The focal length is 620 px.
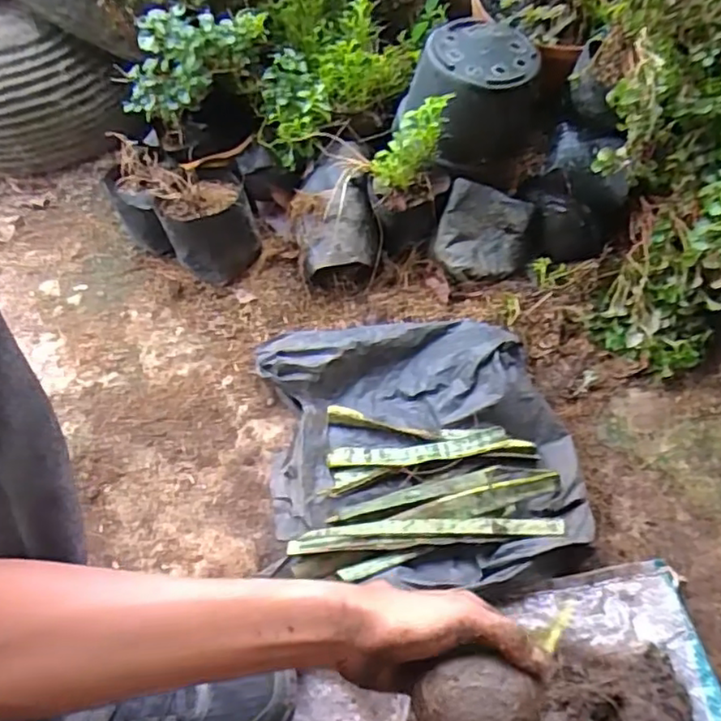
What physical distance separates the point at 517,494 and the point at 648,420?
168mm

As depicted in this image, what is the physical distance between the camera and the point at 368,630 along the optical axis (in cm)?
36.1

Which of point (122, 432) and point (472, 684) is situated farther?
point (122, 432)

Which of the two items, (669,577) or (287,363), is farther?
(287,363)

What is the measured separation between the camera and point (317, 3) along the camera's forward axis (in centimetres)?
87.8

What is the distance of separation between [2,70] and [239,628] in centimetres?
83.4

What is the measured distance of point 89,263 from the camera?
0.812 metres

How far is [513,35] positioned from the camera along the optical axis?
699 mm

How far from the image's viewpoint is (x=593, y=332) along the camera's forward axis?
26.84 inches

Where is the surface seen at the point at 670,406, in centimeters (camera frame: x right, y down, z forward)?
(31.2, 4.6, 62.9)

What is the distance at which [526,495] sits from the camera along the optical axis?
0.566 metres

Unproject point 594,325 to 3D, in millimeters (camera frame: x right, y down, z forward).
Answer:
(258, -39, 685)

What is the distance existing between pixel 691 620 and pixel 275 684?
33.6 centimetres

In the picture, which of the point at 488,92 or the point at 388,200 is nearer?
the point at 488,92

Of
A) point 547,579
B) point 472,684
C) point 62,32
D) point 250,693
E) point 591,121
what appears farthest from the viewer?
point 62,32

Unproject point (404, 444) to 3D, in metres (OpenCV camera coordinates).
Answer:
(0.043, 0.082, 0.616)

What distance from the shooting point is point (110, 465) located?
0.635 meters

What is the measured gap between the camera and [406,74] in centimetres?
81.6

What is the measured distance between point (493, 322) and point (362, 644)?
399 mm

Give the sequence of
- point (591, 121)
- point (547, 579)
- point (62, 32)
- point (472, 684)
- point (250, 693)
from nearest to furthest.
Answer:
point (472, 684) < point (250, 693) < point (547, 579) < point (591, 121) < point (62, 32)

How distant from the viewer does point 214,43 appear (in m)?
0.762

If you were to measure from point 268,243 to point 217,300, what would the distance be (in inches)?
4.05

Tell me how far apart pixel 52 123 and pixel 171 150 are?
20.6 centimetres
